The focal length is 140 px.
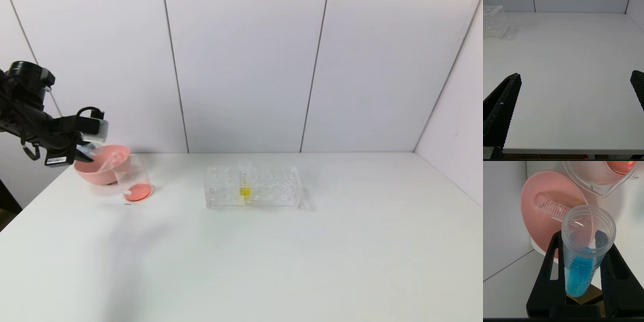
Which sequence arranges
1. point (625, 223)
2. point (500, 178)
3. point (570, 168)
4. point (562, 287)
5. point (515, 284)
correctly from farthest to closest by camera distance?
point (515, 284) → point (500, 178) → point (625, 223) → point (570, 168) → point (562, 287)

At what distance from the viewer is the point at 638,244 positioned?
0.814 feet

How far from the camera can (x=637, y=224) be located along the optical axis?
23.5 cm

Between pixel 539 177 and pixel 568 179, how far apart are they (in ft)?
0.20

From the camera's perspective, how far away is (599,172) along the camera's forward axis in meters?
0.20

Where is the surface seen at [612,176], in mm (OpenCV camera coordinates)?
(72, -97, 210)

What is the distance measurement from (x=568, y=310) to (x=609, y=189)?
115mm

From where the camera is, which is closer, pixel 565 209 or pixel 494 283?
pixel 565 209

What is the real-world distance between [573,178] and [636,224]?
0.482 feet

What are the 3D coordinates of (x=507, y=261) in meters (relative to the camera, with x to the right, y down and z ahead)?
(-0.149, 0.052, 0.392)

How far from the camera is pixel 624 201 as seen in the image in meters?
0.23

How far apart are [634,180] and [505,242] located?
1.003 feet

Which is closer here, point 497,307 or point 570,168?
point 570,168

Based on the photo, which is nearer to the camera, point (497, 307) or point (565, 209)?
point (565, 209)

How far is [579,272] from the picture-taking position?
0.11 meters

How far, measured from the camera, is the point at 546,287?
7.6 centimetres

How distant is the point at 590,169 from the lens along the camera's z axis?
184 mm

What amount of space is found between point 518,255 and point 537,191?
21.9 centimetres

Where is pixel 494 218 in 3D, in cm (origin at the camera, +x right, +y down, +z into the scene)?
(-14.6, -4.8, 30.8)

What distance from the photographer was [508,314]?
1.640 ft

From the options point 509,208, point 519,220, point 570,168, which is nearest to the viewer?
point 570,168

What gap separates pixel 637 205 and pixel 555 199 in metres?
0.14

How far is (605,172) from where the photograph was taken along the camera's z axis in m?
0.21
